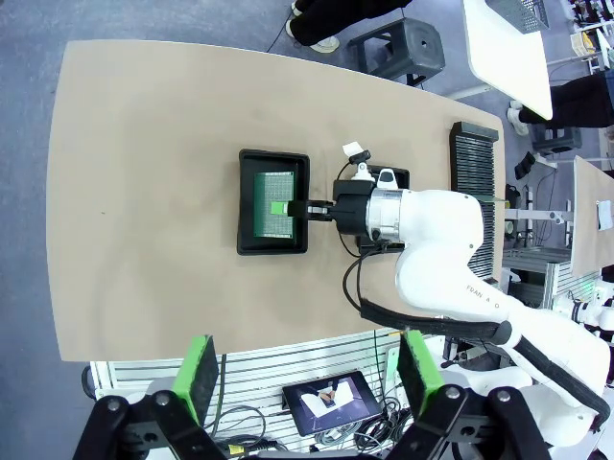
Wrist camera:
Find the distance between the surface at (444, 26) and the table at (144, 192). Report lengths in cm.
~232.7cm

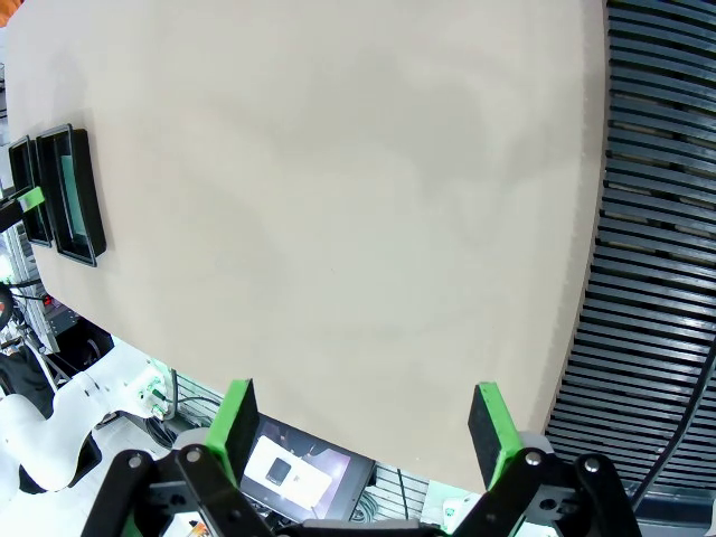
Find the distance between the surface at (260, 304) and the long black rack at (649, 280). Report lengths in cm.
~31.0cm

